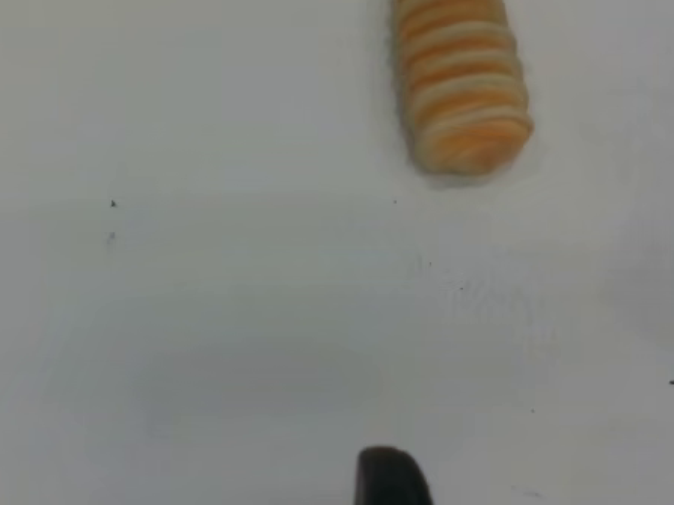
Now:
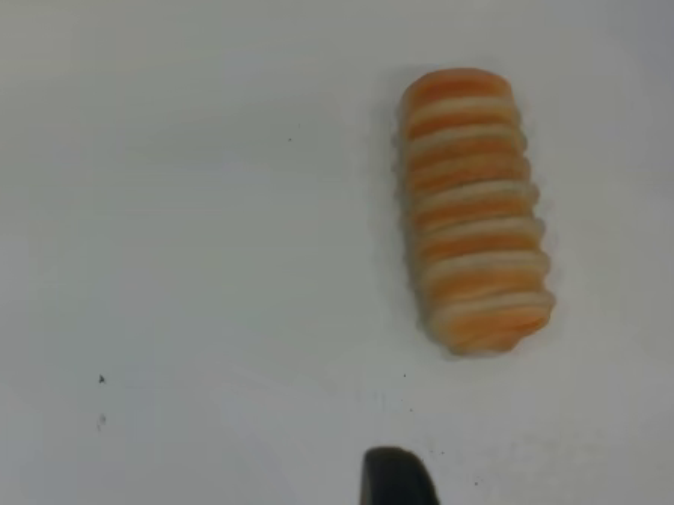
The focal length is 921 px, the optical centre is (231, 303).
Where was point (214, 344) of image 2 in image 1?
[217, 177]
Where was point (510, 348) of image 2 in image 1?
[491, 172]
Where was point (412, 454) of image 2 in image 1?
[401, 266]
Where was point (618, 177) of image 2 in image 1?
[592, 46]
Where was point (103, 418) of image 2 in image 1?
[110, 236]
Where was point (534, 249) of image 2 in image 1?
[513, 77]
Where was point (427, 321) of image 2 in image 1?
[415, 153]
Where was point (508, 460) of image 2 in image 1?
[493, 270]
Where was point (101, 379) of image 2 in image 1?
[111, 202]
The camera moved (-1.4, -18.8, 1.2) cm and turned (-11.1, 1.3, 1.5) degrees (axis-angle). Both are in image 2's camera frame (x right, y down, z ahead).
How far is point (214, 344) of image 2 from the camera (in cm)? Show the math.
In image 1: (217, 177)
Lens distortion: small
Without the rotation = (217, 177) rotated by (11.1, -1.3, -1.5) degrees = (189, -12)
Disparity in y = -12 - 344 = -356 px
Pixels from centre = -12 - 303 = -315 px
Depth = (focal length × move down - pixels from centre × move ahead) / disparity = (921 × (-18.8) - (-315) × 1.2) / (-356) = (-17314.8 - (-378)) / (-356) = -16936.8 / (-356) = 47.6 cm
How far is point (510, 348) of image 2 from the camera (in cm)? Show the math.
In image 1: (491, 172)
Lens distortion: small
Without the rotation = (491, 172) rotated by (11.1, -1.3, -1.5) degrees = (475, -23)
Disparity in y = -23 - 348 = -371 px
Pixels from centre = -23 - 303 = -326 px
Depth = (focal length × move down - pixels from centre × move ahead) / disparity = (921 × (-18.8) - (-326) × 1.2) / (-371) = (-17314.8 - (-391.2)) / (-371) = -16923.6 / (-371) = 45.6 cm
